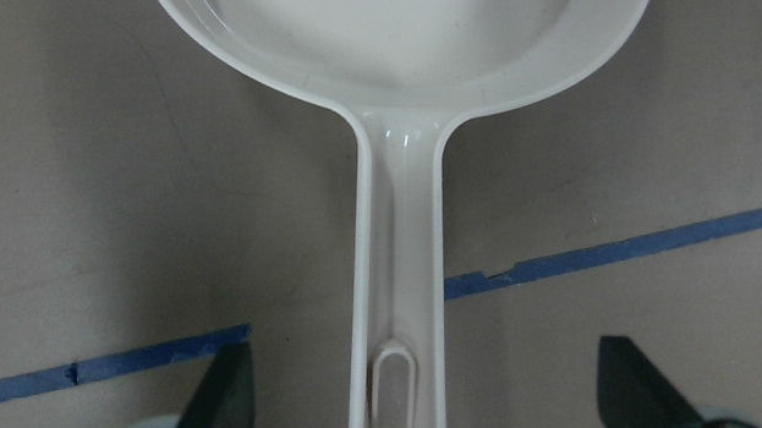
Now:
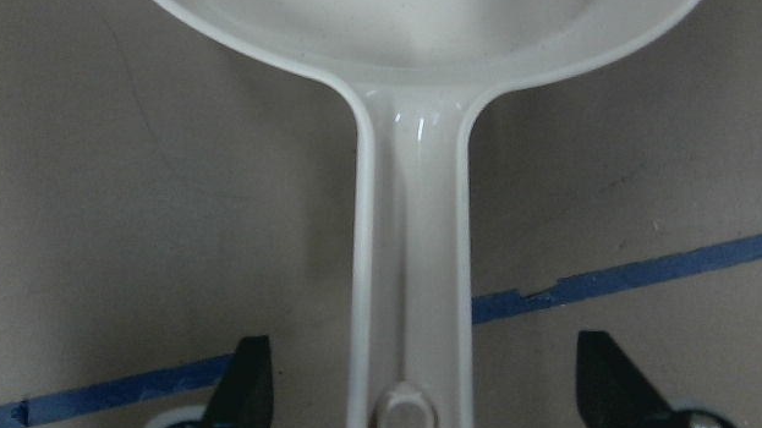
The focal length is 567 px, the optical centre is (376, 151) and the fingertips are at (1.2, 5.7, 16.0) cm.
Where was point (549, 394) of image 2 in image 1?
[507, 357]
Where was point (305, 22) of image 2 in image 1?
[309, 50]
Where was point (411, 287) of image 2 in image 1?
[397, 269]
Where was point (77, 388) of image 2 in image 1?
[118, 353]
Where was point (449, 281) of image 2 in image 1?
[426, 264]
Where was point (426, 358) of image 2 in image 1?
[408, 321]
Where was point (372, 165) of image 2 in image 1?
[369, 175]
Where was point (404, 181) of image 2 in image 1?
[392, 187]
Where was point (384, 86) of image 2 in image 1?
[377, 108]
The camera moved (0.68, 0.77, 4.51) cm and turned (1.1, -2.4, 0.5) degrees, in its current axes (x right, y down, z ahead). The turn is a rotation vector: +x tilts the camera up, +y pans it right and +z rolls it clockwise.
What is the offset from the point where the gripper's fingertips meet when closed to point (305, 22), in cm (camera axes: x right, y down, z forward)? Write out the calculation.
Same point in image 1: (309, 50)
Lens distortion: small
Corrected for the turn = (309, 50) rotated by (-1.1, 2.4, -0.5) degrees = (332, 62)
Parallax in y = 62 − 22 = 40 px
Pixels from centre = 62 − 151 = -89 px
Depth = (focal length × move down − pixels from centre × move ahead) ÷ parallax = (567 × 0.77 − (-89) × 4.51) ÷ 40 = (436.59 − (-401.39)) ÷ 40 = 837.98 ÷ 40 = 20.9 cm
Right of the camera = (x − centre x) × depth ÷ focal length = (305 − 376) × 20.9 ÷ 567 = -2.6 cm
Down from the camera = (y − centre y) × depth ÷ focal length = (22 − 151) × 20.9 ÷ 567 = -4.8 cm
Offset = (right, down, depth) − fingertips = (-2.6, -4.8, 20.9) − (1.2, 5.7, 16.0) = (-3.8, -10.5, 4.9) cm
Is that point where the fingertips would close? no
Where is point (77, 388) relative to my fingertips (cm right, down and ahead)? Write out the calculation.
Same point in image 1: (118, 353)
Lens distortion: small
Corrected for the turn = (118, 353) rotated by (-1.1, 2.4, -0.5) degrees = (146, 364)
Parallax in x = 146 − 77 = 69 px
Pixels from centre = 146 − 376 = -230 px
Depth = (focal length × move right − pixels from centre × move ahead) ÷ parallax = (567 × 0.68 − (-230) × 4.51) ÷ 69 = (385.56 − (-1037.3)) ÷ 69 = 1422.86 ÷ 69 = 20.6 cm
Right of the camera = (x − centre x) × depth ÷ focal length = (77 − 376) × 20.6 ÷ 567 = -10.9 cm
Down from the camera = (y − centre y) × depth ÷ focal length = (388 − 151) × 20.6 ÷ 567 = 8.6 cm
Offset = (right, down, depth) − fingertips = (-10.9, 8.6, 20.6) − (1.2, 5.7, 16.0) = (-12.1, 2.9, 4.6) cm
Is that point where the fingertips would close? no
